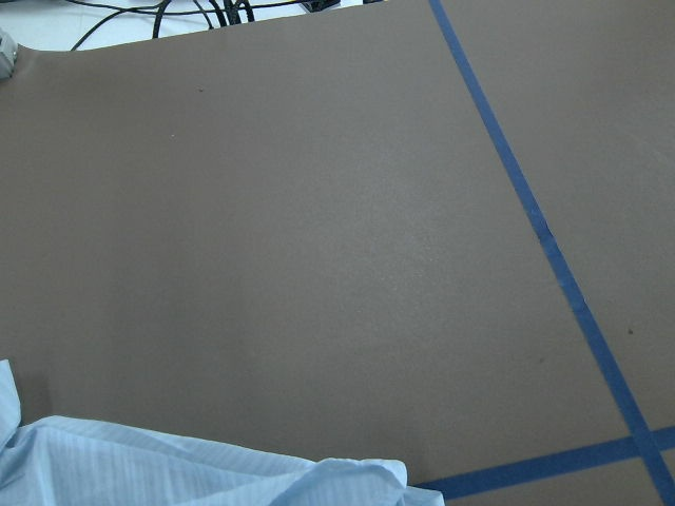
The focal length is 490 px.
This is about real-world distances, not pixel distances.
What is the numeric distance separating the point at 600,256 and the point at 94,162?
1.180ft

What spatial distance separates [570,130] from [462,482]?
0.852 feet

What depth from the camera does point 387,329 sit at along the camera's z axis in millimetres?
286

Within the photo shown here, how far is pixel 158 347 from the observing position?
11.35 inches

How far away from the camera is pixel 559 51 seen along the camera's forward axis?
404 mm

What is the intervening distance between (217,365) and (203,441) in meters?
0.042

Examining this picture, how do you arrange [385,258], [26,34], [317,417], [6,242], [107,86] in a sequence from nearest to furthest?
[317,417] < [385,258] < [6,242] < [107,86] < [26,34]

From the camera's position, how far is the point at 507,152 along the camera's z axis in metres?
0.351

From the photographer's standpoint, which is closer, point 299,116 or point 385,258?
point 385,258

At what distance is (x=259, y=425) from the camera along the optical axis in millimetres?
262

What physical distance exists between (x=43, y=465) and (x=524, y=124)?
37.6 centimetres

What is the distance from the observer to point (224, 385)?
274 millimetres

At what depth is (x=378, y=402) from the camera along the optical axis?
10.41 inches

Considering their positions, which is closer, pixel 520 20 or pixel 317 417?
pixel 317 417

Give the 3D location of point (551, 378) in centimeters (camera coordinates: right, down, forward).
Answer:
(11.6, 7.0, 26.7)

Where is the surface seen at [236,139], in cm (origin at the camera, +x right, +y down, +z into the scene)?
(-7.8, -8.5, 37.1)

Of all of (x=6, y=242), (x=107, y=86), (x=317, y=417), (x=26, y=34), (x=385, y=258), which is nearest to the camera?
(x=317, y=417)

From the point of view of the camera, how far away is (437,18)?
17.07 inches

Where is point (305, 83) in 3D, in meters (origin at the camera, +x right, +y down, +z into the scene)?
(-0.027, -0.137, 0.399)

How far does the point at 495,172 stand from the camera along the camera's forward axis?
13.50 inches

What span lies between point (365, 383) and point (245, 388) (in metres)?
0.067

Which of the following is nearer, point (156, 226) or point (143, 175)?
point (156, 226)

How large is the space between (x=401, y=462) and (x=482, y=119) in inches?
9.99
